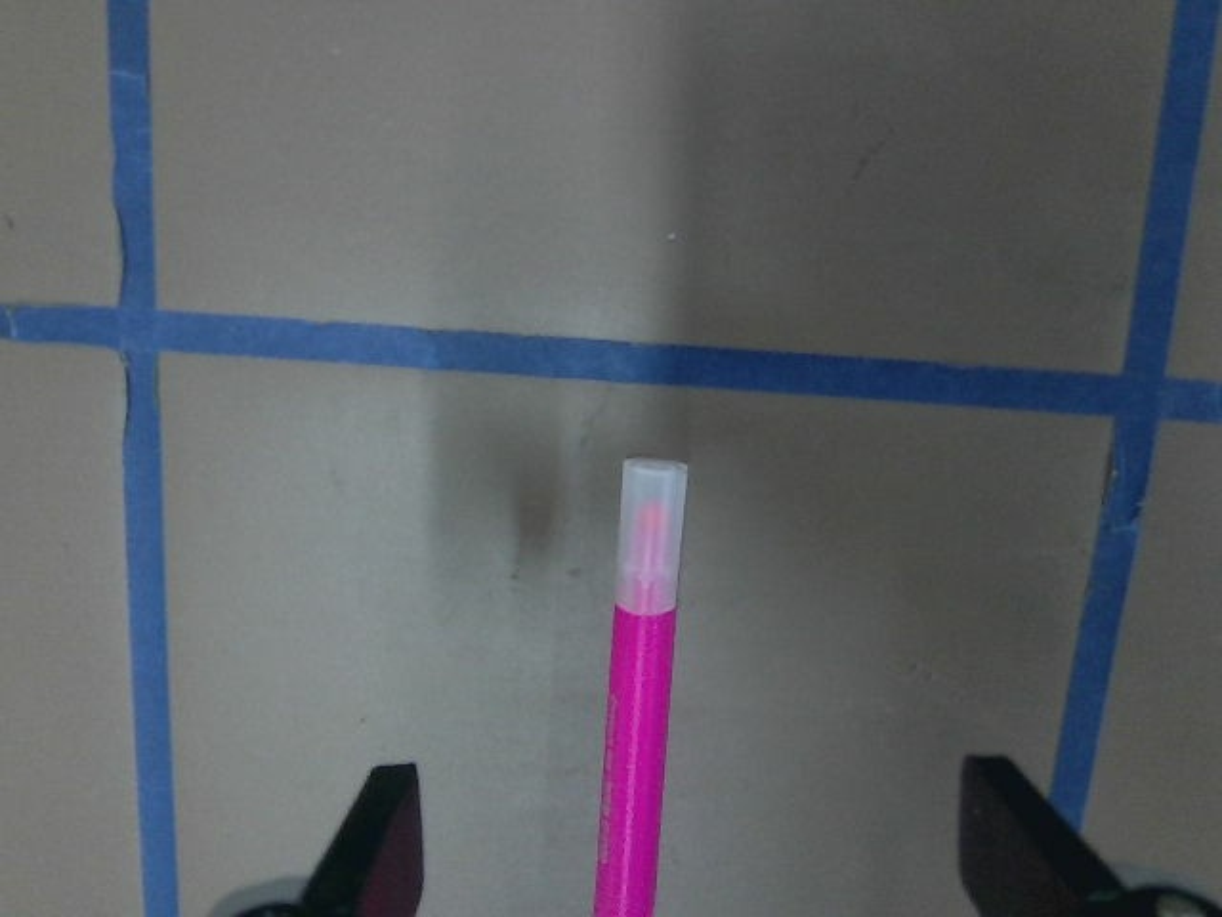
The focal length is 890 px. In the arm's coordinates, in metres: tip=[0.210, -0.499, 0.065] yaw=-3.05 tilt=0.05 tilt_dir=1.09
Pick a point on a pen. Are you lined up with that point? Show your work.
Pen: pixel (640, 726)
Going straight down, the gripper lands at: (675, 656)
Offset right in the image: about -0.010 m
Offset up in the image: about -0.017 m
Image right, in the arm's axes = (cos(yaw), sin(yaw)) = (cos(-3.05), sin(-3.05)) = (-0.996, -0.091)
Image up, in the arm's axes = (-sin(yaw), cos(yaw)) = (0.091, -0.996)
Move = offset right * image right + offset up * image up = -0.010 * (-0.996, -0.091) + (-0.017) * (0.091, -0.996) = (0.008, 0.018) m
Target = tip + move = (0.210, -0.499) + (0.008, 0.018) = (0.218, -0.481) m
Length of the move = sqrt(0.008^2 + 0.018^2) = 0.01970 m
Lined up (within 0.02 m)? 0.01970 < 0.02, so yes
